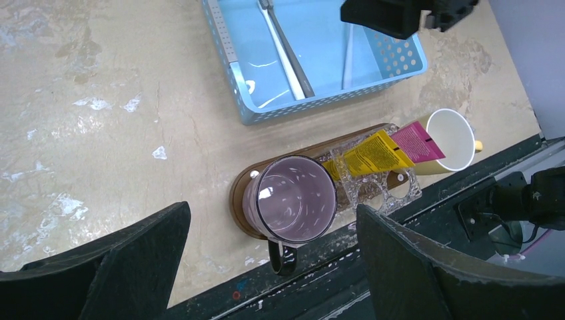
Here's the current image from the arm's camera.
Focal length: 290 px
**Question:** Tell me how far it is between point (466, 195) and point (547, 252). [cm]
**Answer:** 22.6 cm

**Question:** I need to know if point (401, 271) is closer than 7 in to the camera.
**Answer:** yes

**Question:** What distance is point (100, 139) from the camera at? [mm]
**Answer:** 340 mm

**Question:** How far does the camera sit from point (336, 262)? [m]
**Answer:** 0.416 m

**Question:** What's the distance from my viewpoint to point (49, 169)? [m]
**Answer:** 0.318 m

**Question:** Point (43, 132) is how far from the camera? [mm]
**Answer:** 322 mm

